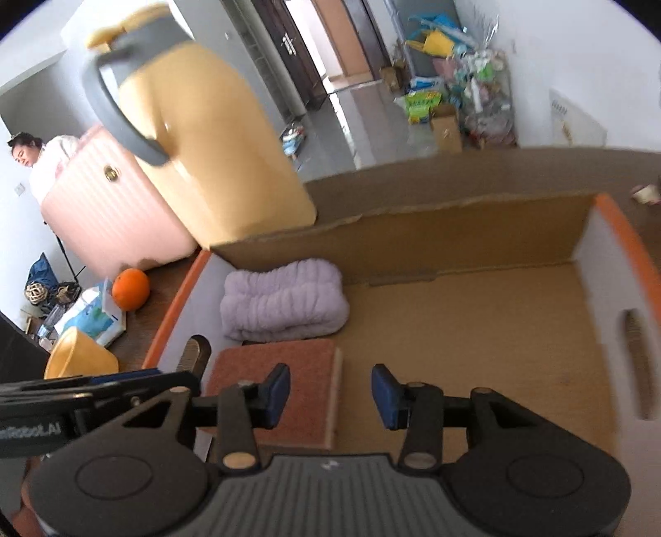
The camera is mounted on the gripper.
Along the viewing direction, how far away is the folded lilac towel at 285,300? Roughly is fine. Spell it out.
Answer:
twenty-three centimetres
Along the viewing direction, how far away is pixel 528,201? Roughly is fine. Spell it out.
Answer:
seventeen centimetres
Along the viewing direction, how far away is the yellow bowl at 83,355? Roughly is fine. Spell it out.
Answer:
twenty-seven centimetres
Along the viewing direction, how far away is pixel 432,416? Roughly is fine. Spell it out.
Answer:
eight centimetres
